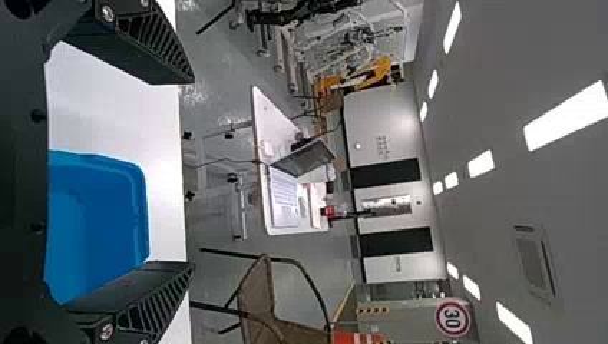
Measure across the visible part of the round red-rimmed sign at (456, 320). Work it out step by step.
Real size ≈ 48.0 cm
Endpoints: (436, 311), (469, 327)
Size in pixels = sqrt((469 - 436)^2 + (327 - 311)^2) = 37 px
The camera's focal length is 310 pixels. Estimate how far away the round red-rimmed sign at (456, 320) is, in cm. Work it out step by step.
Distance from the camera = focal length * real size / size in pixels = 310 * 48.0 / 37 = 402.2 cm
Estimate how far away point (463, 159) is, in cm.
589.5
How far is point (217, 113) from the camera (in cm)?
236.6
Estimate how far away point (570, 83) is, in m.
2.60
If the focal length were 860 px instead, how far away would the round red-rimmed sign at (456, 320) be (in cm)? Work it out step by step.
Distance from the camera = focal length * real size / size in pixels = 860 * 48.0 / 37 = 1115.7 cm
